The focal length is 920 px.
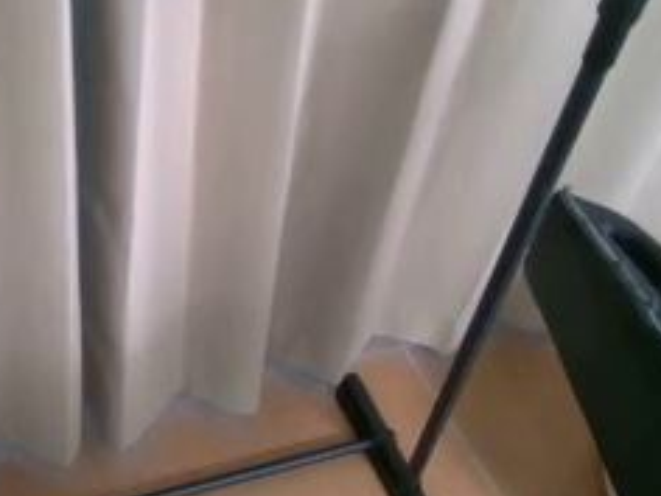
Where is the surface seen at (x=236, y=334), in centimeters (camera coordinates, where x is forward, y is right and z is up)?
(126.4, -13.2, -11.8)

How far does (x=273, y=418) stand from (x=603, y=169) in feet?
1.953

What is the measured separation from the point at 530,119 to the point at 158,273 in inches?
19.86

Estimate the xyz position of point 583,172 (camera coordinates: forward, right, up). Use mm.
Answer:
(1392, 342, 106)

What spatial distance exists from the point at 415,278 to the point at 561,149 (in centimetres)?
56.0

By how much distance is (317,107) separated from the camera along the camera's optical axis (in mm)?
1130

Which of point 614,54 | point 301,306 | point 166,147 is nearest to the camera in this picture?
point 614,54

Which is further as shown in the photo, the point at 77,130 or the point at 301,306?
the point at 301,306

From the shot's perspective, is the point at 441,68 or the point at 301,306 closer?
the point at 441,68

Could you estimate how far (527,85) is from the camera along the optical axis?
3.935 feet

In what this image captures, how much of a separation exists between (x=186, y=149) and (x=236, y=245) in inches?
6.14

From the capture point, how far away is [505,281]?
105.7cm

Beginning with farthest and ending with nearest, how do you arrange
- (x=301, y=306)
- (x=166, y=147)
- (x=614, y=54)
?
1. (x=301, y=306)
2. (x=166, y=147)
3. (x=614, y=54)

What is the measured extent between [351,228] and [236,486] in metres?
0.419

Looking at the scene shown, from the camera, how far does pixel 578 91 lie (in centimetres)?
87.8

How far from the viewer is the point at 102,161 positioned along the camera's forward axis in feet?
3.077

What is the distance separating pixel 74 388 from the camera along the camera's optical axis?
1.155m

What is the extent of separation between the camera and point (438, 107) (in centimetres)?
116.8

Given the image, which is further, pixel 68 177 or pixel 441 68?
pixel 441 68

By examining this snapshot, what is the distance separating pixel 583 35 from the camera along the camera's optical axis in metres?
1.139

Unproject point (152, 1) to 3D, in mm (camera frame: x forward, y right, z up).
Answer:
(812, -160, 221)

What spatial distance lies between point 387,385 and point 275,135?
2.064 ft

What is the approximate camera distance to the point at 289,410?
1.456m
